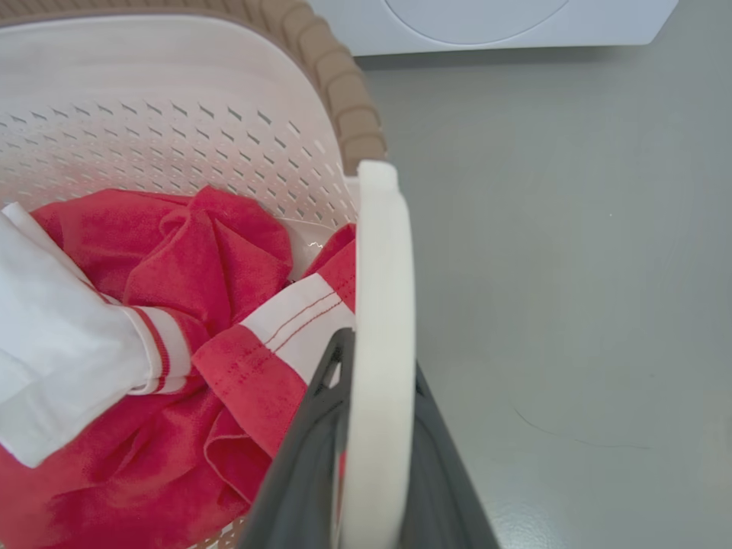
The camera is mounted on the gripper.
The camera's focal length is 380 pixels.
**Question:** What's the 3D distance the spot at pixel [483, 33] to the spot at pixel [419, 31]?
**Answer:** Approximately 1.5 in.

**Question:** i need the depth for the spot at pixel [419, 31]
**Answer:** Approximately 8.5 in.

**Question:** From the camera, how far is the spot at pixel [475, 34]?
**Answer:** Approximately 8.5 in.

